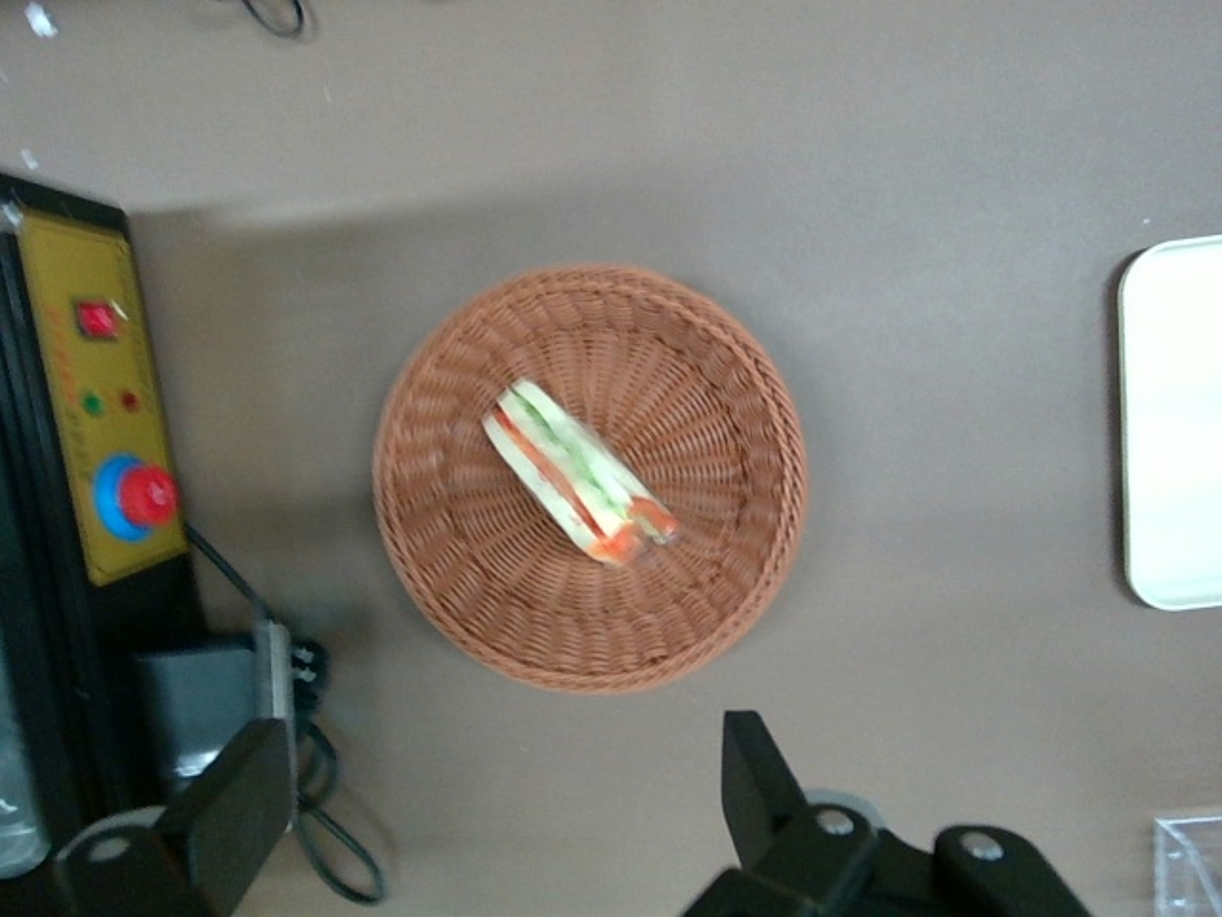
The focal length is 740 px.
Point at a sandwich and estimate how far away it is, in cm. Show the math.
Pixel: (577, 480)
Endpoints: (544, 507), (606, 447)
Span in pixels = √((606 − 544)² + (507 − 447)²) = 86 px
Physical span ≈ 5.4 cm
Depth = focal length × physical span ÷ span in pixels = 740 × 5.4 ÷ 86 = 46.5 cm
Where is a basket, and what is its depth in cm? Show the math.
Pixel: (442, 575)
Endpoints: (373, 480), (806, 480)
Span in pixels = 806 − 373 = 433 px
Physical span ≈ 29.5 cm
Depth = focal length × physical span ÷ span in pixels = 740 × 29.5 ÷ 433 = 50.4 cm
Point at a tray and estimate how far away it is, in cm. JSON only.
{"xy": [1175, 423], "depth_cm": 53.1}
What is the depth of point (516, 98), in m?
0.52
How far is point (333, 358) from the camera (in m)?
0.55
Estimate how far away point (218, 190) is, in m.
0.54
